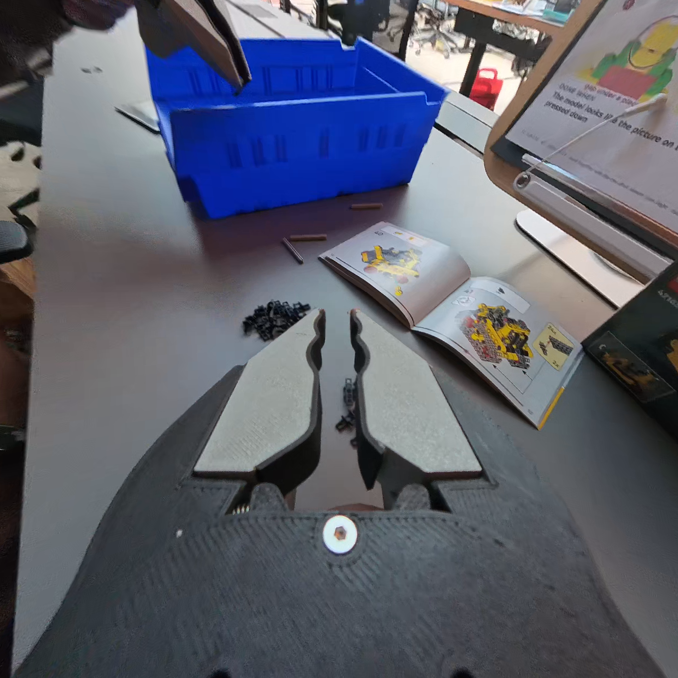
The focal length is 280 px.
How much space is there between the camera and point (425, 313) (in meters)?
0.258

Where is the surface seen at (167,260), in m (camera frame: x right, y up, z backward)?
(-0.165, 0.076, -0.274)

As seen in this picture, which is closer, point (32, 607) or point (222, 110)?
point (32, 607)

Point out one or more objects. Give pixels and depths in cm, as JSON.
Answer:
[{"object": "bin", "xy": [293, 147], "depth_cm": 28.0}, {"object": "printed sheet", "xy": [587, 110], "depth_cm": 24.3}, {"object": "open instruction booklet", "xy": [440, 311], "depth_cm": 25.6}]

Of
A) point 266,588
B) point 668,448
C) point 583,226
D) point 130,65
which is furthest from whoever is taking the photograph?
point 130,65

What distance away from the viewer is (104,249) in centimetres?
27.5

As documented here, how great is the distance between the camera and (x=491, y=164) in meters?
0.299

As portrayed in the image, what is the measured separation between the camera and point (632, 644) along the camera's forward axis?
0.041 meters

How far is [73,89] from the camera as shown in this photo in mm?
479

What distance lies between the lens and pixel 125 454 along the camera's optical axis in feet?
0.579

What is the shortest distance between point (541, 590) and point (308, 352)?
79 millimetres

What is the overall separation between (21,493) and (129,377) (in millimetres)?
99

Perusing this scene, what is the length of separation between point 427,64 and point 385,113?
14.635 ft

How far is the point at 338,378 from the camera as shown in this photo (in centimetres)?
21.8

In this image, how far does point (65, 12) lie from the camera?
22.1 centimetres

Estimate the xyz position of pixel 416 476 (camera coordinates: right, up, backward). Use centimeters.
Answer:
(1.7, -3.1, -6.4)

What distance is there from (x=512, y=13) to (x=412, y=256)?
198.8 cm

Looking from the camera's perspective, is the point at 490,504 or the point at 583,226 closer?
the point at 490,504
